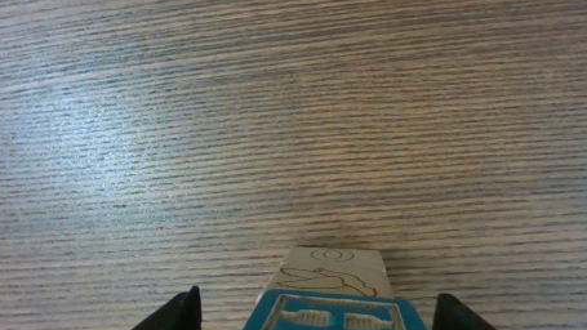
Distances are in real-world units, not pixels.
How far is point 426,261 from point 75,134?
138mm

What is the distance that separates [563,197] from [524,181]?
14 mm

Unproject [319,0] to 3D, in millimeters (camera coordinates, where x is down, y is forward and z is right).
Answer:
(-60, 151, 10)

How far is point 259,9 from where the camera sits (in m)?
0.15

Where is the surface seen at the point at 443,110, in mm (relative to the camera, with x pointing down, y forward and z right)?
(-19, 145, 53)

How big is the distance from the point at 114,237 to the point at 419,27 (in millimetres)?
136

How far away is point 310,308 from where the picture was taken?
76 mm

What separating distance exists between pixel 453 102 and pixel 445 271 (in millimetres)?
59

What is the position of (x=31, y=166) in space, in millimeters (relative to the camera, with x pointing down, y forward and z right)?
(1, 165, -100)

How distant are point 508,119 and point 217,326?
0.13 meters

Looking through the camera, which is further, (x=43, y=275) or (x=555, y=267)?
(x=43, y=275)

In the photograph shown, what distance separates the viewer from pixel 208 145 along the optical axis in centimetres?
15.6

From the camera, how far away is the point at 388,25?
0.486ft

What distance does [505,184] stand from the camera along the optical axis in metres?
0.14

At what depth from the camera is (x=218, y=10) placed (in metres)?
0.16

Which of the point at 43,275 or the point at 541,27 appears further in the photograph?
the point at 43,275

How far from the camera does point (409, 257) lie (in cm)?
14.5

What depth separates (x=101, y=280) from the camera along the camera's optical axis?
0.526ft

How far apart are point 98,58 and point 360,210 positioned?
114 mm

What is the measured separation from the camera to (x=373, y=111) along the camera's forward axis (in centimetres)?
14.8
